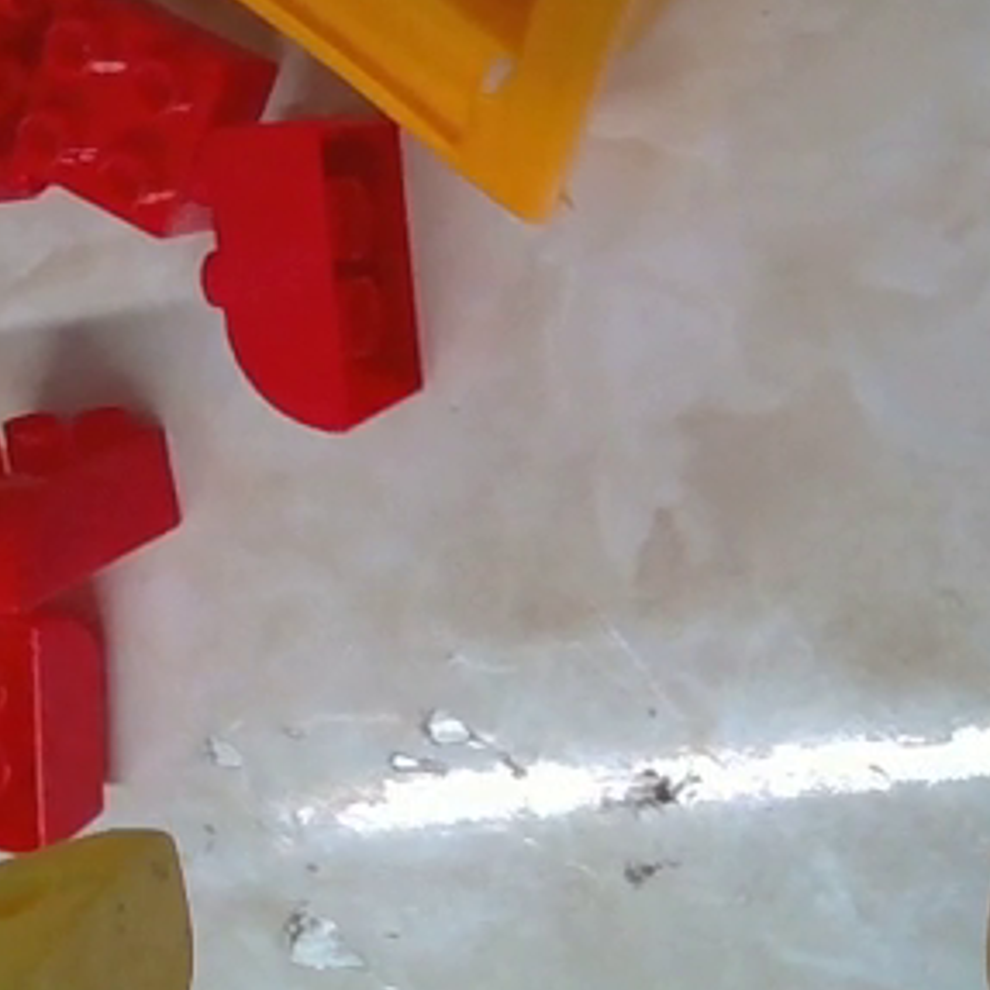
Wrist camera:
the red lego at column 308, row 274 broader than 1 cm Yes.
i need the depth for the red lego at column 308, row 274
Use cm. Approximately 20.5 cm.
